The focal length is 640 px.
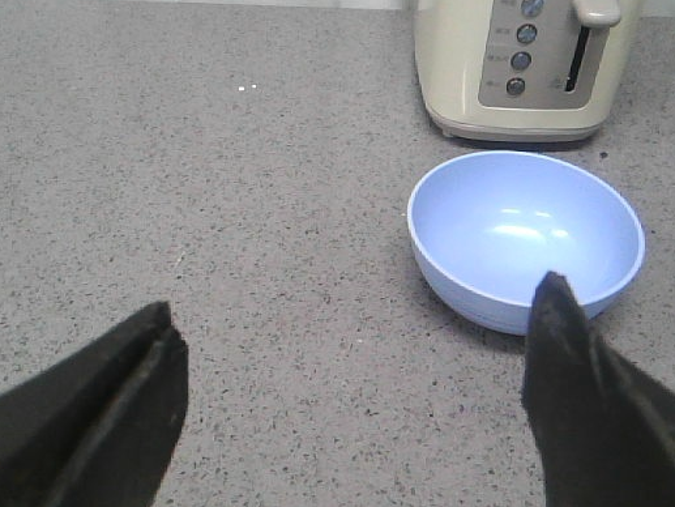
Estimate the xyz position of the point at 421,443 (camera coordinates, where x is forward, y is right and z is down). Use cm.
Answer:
(33.0, 4.2, 9.6)

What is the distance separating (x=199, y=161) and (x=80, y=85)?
0.171 metres

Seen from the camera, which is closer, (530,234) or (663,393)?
(663,393)

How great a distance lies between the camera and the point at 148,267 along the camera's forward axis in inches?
16.63

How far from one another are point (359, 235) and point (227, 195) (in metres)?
0.105

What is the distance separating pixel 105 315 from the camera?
395mm

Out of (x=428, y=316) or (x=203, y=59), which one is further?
(x=203, y=59)

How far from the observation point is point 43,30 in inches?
26.23

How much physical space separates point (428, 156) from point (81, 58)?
35.9 centimetres

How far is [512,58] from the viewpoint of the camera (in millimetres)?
444

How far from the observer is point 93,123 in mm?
544

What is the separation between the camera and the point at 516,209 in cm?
42.3

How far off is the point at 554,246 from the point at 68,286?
0.308m

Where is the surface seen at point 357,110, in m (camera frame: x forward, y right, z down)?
(0.555, 0.017, -0.125)

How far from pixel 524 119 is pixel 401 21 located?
0.261 m

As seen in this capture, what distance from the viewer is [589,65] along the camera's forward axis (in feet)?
1.464

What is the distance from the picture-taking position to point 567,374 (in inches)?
4.01

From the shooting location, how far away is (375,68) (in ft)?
1.993

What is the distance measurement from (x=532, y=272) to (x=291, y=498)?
0.197 m

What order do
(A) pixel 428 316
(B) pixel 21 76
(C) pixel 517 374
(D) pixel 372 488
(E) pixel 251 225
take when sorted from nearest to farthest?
(D) pixel 372 488 → (C) pixel 517 374 → (A) pixel 428 316 → (E) pixel 251 225 → (B) pixel 21 76

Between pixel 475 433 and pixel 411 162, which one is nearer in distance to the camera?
pixel 475 433

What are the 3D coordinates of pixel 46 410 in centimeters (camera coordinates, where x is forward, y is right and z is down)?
(7.8, -3.3, 1.8)

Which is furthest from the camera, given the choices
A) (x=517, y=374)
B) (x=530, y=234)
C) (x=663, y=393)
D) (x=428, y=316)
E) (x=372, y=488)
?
(x=530, y=234)
